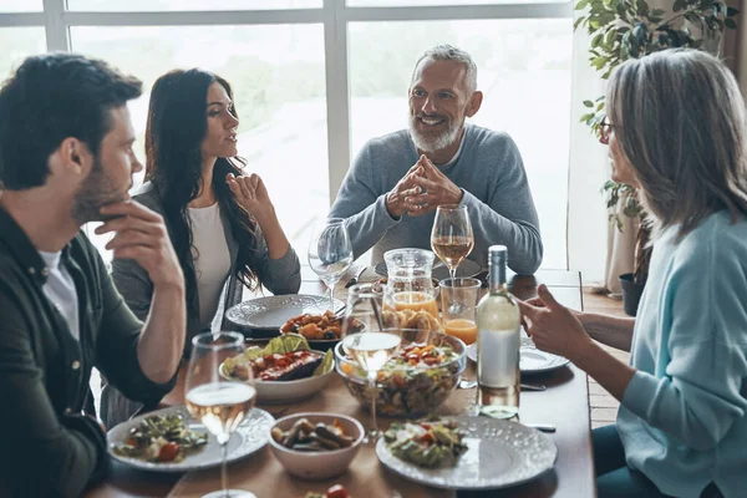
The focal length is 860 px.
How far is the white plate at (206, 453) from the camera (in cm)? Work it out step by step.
Edges: (107, 438), (269, 438)
Real size: about 23.9 cm
Size in pixels = 269 - 107 = 162 px
Distance from the camera = focal length * real size / size in pixels = 860 * 23.9 / 162 = 126.9 cm
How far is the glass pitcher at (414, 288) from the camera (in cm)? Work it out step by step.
Edges: (412, 248), (412, 312)
Real size: about 12.7 cm
Size in pixels = 312 - 248 = 64 px
Distance from the camera = focal length * real size / size in pixels = 860 * 12.7 / 64 = 170.7 cm
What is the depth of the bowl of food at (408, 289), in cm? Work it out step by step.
Edges: (383, 292), (435, 292)
Real size: about 12.6 cm
Size in pixels = 435 - 383 = 52 px
Distance from the camera = focal length * real size / size in pixels = 860 * 12.6 / 52 = 208.4 cm
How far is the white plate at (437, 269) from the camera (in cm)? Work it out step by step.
Edges: (375, 272), (486, 271)
Real size: about 30.6 cm
Size in pixels = sqrt((486 - 375)^2 + (272 - 271)^2) = 111 px
Distance from the camera = focal length * real size / size in pixels = 860 * 30.6 / 111 = 237.1 cm
